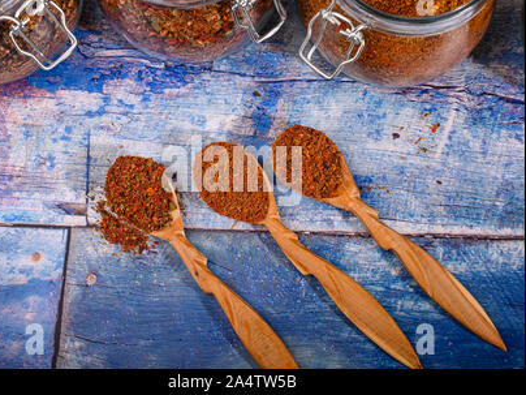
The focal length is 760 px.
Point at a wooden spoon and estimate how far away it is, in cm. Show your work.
Pixel: (415, 262)
Endpoints: (280, 179), (504, 348)
Apparent size = sqrt((504 - 280)**2 + (348 - 179)**2) = 281 px
Physical size ~ 18.0 cm
Distance = focal length * physical size / apparent size = 760 * 18.0 / 281 = 48.7 cm
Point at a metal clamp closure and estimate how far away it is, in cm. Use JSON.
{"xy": [26, 17], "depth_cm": 43.5}
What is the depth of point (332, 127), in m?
0.509
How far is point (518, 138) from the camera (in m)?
0.509
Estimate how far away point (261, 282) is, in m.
0.501
